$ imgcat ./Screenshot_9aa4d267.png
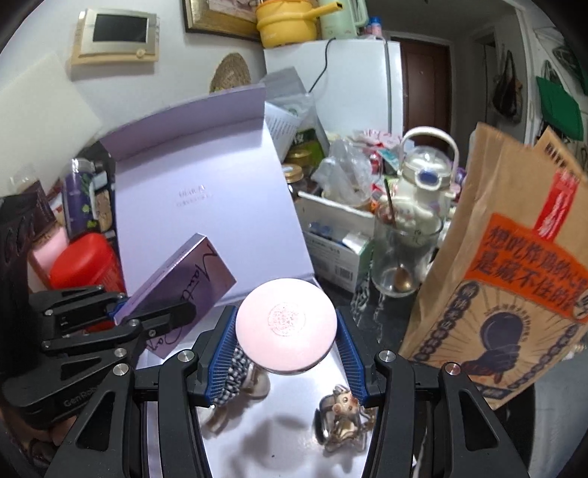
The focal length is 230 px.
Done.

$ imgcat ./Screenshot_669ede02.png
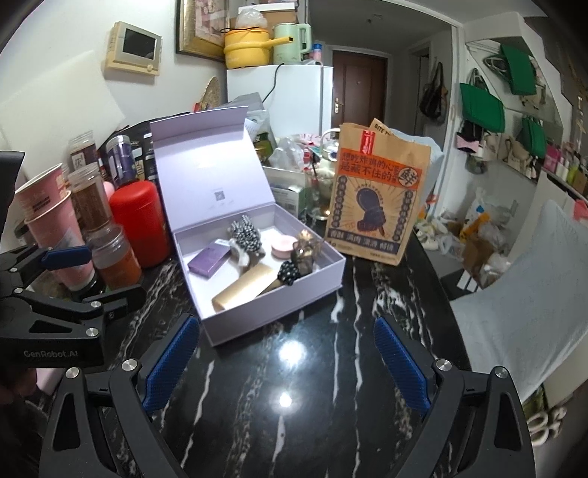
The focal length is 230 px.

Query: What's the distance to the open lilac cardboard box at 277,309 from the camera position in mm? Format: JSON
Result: {"value_mm": 304}
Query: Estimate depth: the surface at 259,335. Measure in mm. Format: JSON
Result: {"value_mm": 292}
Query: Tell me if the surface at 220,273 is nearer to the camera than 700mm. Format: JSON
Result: {"value": true}
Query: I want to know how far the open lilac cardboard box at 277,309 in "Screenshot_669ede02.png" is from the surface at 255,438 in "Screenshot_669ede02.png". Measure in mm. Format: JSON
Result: {"value_mm": 174}
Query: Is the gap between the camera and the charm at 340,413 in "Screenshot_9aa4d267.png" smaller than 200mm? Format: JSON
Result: {"value": true}
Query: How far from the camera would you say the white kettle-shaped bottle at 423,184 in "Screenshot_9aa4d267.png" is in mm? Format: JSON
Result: {"value_mm": 282}
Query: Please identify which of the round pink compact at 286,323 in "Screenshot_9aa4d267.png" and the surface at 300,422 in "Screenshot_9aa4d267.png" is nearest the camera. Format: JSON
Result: {"value": "round pink compact at 286,323 in \"Screenshot_9aa4d267.png\""}
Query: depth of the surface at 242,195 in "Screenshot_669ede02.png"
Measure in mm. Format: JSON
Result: {"value_mm": 463}
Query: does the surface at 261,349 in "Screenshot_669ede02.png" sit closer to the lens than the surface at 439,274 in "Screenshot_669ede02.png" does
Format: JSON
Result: {"value": true}
